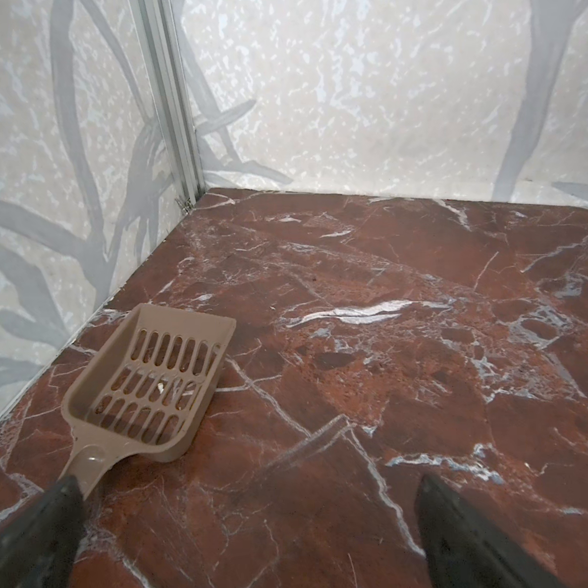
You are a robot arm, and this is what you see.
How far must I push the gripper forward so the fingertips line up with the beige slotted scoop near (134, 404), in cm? 11.5 cm.
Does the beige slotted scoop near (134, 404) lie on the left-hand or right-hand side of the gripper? Left.
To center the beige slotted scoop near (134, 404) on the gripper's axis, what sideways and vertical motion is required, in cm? Left by 7.5 cm, then down by 7.3 cm.
